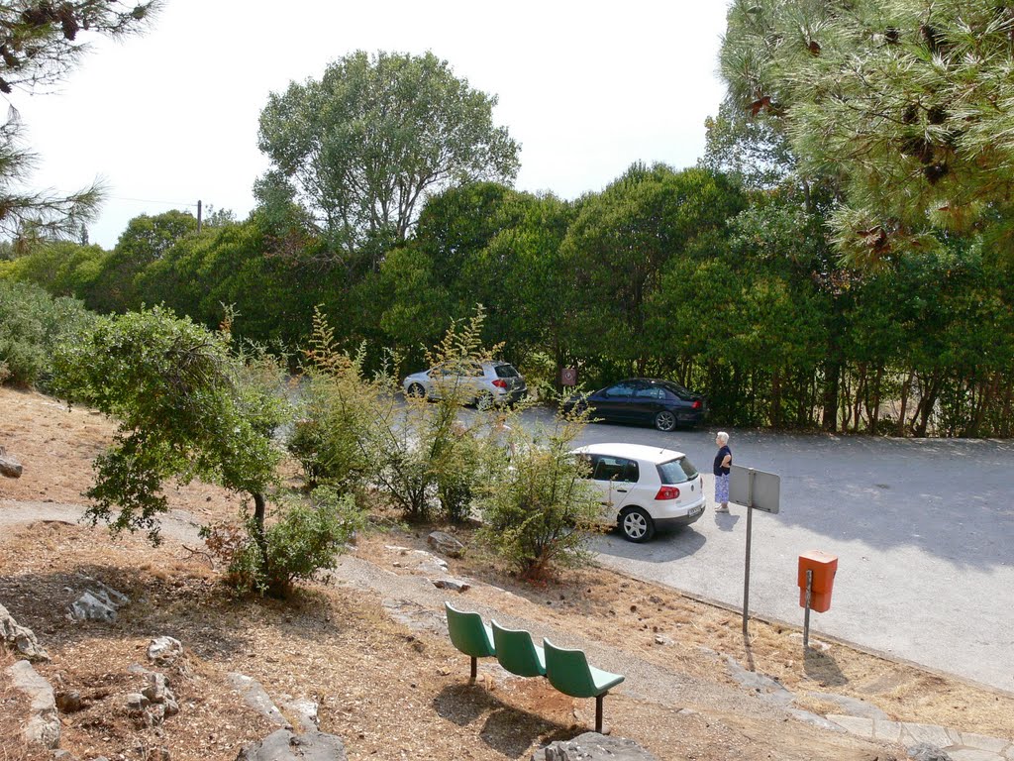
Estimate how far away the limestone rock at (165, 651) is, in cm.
559.8
